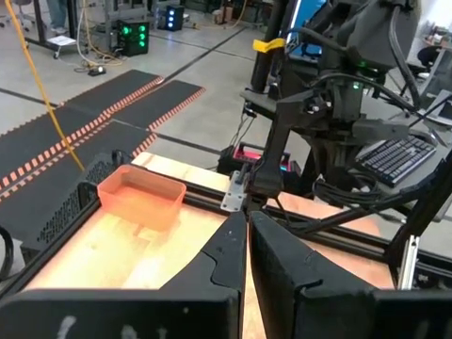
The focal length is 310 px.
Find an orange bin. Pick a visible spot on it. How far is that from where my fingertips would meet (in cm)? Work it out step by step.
Where the fingertips would meet: pixel (246, 225), depth ≈ 11.0 cm
Orange bin: pixel (141, 196), depth ≈ 79.0 cm
Ahead = object depth - fingertip depth = 79.0 - 11.0 = 68.0 cm
Right of the fingertips ≈ -20.8 cm
Down from the fingertips ≈ 4.3 cm
Straight-line distance = √(ahead² + right² + down²) = √(68.0² + (-20.8)² + 4.3²) = 71.2 cm
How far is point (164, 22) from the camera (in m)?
5.900
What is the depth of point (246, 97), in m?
1.194
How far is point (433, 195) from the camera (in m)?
0.635
